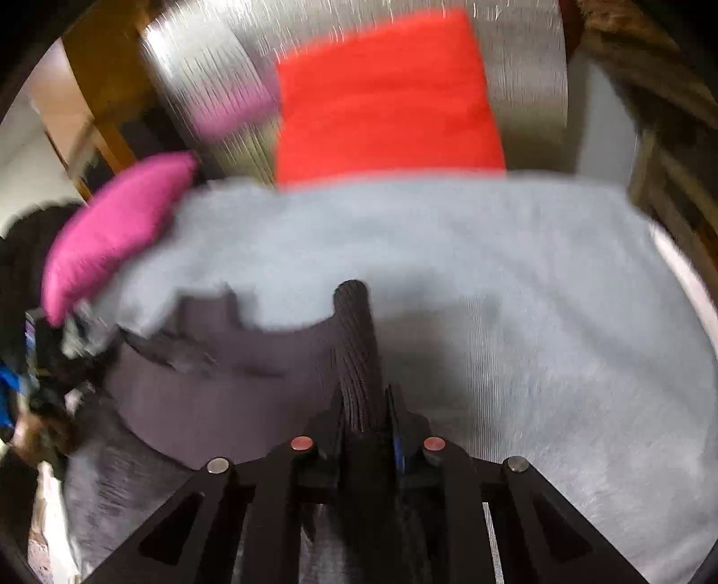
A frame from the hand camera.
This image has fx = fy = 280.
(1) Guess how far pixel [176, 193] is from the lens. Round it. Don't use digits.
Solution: Forty-four centimetres.
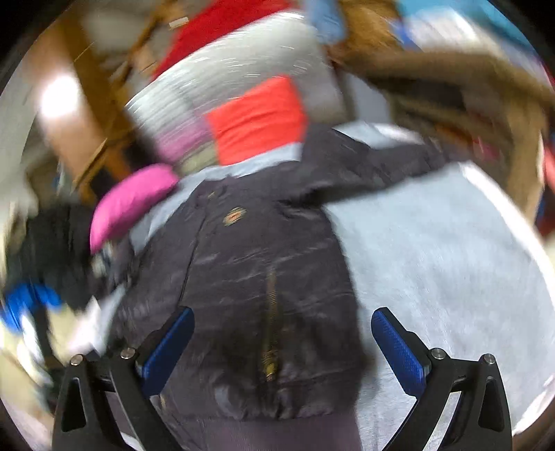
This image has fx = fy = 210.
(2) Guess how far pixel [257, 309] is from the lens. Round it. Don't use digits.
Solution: Twenty-one centimetres.
